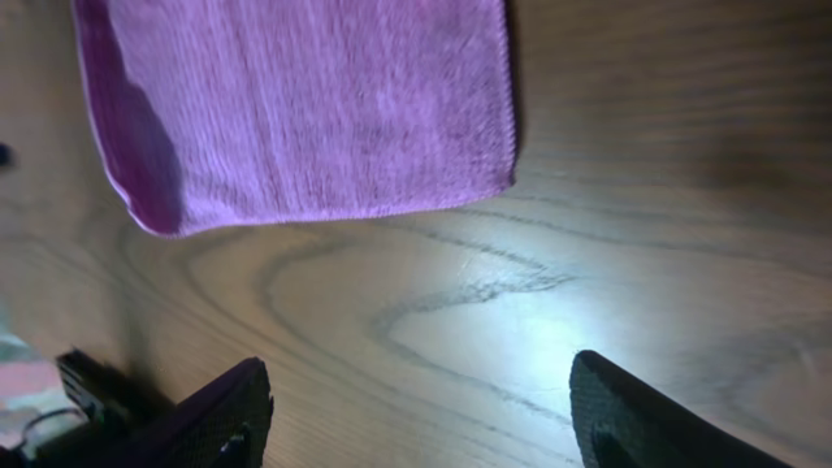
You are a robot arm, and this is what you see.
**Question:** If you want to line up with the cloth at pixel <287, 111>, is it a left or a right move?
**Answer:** Easy: left.

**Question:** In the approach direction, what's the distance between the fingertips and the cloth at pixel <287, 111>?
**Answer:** Roughly 14.9 centimeters ahead of the tips.

